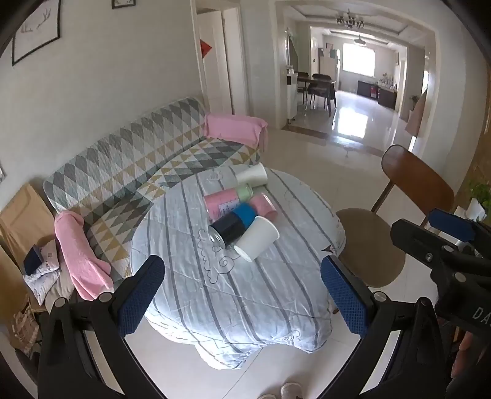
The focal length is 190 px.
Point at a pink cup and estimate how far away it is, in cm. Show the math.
Pixel: (261, 204)
Endpoints: (254, 195), (274, 219)
Size in pixels = sqrt((274 - 254)^2 + (219 - 195)^2) = 31 px
Physical size ≈ 7.9 cm
Depth = focal length * physical size / size in pixels = 190 * 7.9 / 31 = 48.4 cm
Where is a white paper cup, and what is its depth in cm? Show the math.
Pixel: (261, 233)
Endpoints: (239, 255), (272, 223)
Size in pixels = sqrt((272 - 239)^2 + (255 - 223)^2) = 46 px
Physical size ≈ 9.8 cm
Depth = focal length * physical size / size in pixels = 190 * 9.8 / 46 = 40.5 cm
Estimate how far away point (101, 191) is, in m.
1.053
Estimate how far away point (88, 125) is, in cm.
96.5
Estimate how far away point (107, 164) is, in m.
1.073
